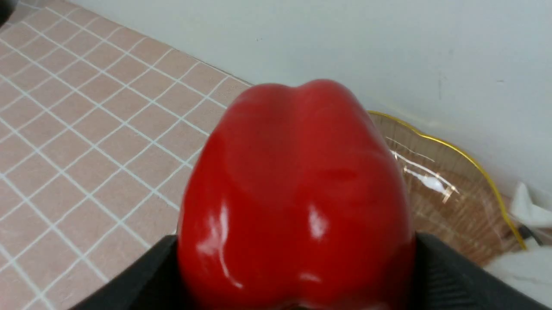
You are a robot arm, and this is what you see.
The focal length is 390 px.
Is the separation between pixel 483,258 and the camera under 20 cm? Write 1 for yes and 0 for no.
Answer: 0
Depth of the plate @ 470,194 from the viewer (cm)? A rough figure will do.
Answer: Maybe 32 cm.
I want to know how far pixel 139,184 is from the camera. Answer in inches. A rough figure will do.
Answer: 14 in, roughly.
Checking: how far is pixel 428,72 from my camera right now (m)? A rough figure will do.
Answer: Approximately 0.29 m.
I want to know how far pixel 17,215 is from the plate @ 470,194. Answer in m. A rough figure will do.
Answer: About 0.38 m.
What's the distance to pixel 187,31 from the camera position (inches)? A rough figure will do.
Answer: Its depth is about 18 in.
